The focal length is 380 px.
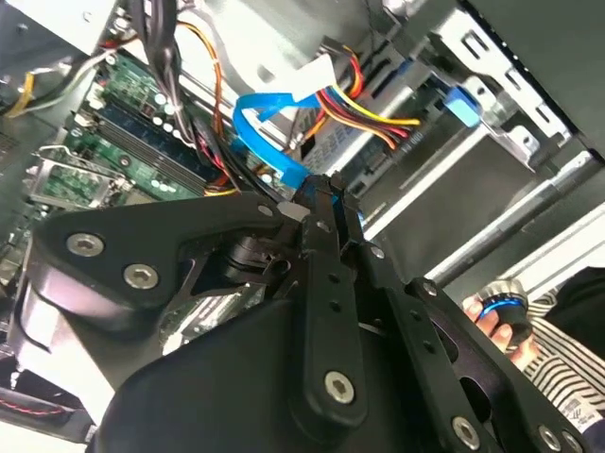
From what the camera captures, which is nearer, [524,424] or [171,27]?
[524,424]

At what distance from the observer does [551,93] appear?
5.79 inches

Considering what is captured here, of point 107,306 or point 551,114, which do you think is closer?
point 107,306

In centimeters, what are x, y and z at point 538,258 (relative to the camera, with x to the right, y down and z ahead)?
(27.3, 3.8, 42.6)

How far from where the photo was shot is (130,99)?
0.30 metres

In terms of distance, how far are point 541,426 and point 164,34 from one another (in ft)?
0.68

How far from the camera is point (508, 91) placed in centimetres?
15.1

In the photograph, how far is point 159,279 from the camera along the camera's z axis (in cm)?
7.1

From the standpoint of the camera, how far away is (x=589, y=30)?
13.5 centimetres

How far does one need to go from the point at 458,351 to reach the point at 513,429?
2.4 cm

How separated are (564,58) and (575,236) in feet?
1.14

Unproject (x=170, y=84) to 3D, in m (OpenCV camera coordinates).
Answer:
(-0.079, -0.086, 0.227)

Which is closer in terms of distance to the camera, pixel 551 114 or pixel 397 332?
pixel 397 332

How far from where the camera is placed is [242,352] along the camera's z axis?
0.07 metres

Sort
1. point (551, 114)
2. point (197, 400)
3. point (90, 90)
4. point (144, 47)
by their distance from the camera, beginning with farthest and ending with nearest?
point (90, 90)
point (144, 47)
point (551, 114)
point (197, 400)

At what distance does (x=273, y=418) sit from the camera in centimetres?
6.0

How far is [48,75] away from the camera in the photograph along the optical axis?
0.953 ft

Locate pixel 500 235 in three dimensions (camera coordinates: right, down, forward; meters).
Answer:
(0.103, 0.005, 0.191)

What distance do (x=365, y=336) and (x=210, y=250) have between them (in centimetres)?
4.4

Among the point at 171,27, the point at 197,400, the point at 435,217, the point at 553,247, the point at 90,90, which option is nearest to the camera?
the point at 197,400

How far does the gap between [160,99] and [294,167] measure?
18.3 cm

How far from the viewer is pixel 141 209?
8.5 cm
